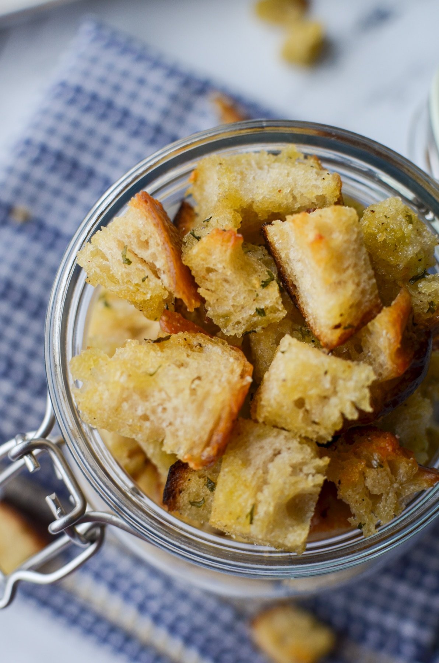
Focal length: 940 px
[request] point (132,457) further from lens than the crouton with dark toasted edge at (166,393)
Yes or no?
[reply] yes
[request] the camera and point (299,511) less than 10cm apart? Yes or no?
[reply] no
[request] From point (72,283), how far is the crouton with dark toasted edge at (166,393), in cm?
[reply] That's roughly 6.2cm.
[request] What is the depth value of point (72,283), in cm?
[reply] Point (72,283) sits about 26.4cm away.
